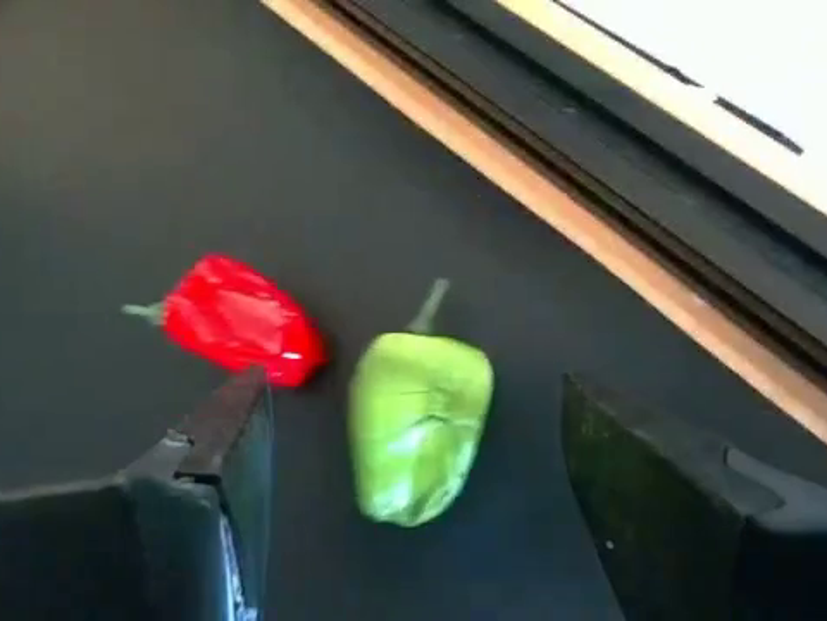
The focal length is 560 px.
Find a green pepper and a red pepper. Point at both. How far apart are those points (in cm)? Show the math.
Green pepper: at (419, 423), depth ≈ 11.4 cm
Red pepper: at (236, 323), depth ≈ 12.9 cm
Offset across the image ≈ 4.6 cm
Depth offset = 12.9 - 11.4 = 1.5 cm
Distance = sqrt(offset across the image^2 + depth offset^2) = sqrt(4.6^2 + 1.5^2) = 4.8 cm
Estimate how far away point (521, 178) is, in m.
0.128
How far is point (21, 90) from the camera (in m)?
0.184
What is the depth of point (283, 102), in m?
0.155
